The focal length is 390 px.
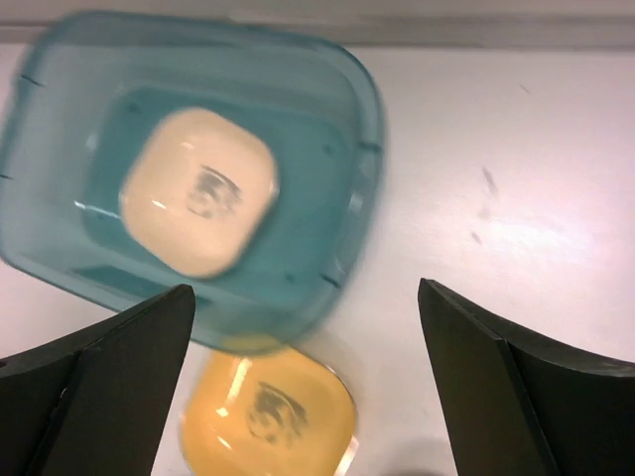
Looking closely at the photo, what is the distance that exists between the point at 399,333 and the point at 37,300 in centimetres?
40.7

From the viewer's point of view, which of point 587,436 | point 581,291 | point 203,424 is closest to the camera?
point 587,436

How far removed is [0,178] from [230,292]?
24.7 centimetres

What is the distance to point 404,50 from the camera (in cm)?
36.5

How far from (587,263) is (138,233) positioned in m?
0.379

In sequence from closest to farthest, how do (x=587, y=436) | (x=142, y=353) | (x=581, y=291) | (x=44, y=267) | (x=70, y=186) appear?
(x=587, y=436), (x=142, y=353), (x=581, y=291), (x=44, y=267), (x=70, y=186)

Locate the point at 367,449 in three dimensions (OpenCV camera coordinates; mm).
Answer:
(41, 178, 332)

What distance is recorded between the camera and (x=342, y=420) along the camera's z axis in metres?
0.340

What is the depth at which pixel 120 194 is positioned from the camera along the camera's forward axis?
0.429 meters

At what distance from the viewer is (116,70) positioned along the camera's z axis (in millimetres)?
430

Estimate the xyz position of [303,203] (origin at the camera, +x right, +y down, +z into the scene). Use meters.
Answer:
(-0.015, -0.035, 0.372)

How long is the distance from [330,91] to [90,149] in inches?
11.00

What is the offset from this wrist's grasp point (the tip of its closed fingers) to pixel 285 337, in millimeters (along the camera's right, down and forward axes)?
(-20, 51, 134)

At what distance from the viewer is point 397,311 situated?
339 millimetres

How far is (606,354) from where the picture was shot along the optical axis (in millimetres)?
296

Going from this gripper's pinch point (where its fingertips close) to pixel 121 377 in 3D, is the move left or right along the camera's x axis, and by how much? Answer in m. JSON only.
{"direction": "left", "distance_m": 0.043}

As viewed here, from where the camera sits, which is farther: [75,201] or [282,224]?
[75,201]

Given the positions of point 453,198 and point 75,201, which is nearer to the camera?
point 453,198

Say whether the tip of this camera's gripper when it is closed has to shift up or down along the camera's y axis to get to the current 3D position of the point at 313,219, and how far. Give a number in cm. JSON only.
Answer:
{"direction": "up", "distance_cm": 3.9}

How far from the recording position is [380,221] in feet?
1.155

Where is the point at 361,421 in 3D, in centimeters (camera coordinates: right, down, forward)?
(3.6, 15.6, 33.6)

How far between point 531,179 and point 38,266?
0.432 metres

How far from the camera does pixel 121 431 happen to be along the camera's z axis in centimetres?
9.5

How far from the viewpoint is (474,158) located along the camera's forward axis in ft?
1.107

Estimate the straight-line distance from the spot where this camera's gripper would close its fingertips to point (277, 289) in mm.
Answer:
224

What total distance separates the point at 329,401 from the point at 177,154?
264 mm

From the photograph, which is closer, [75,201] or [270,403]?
[270,403]
